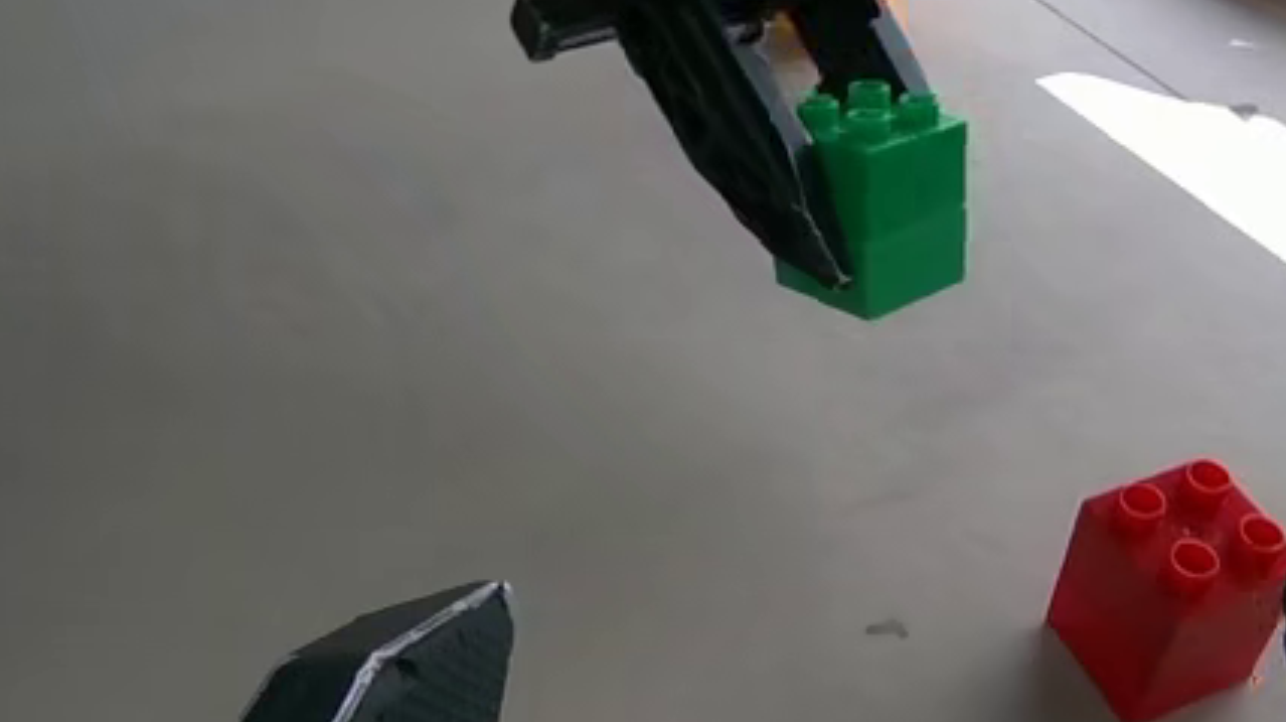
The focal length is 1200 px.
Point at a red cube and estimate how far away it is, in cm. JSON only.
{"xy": [1175, 572], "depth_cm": 20.7}
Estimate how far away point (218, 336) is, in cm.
29.6
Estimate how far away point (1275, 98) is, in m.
0.408
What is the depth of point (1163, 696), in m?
0.225
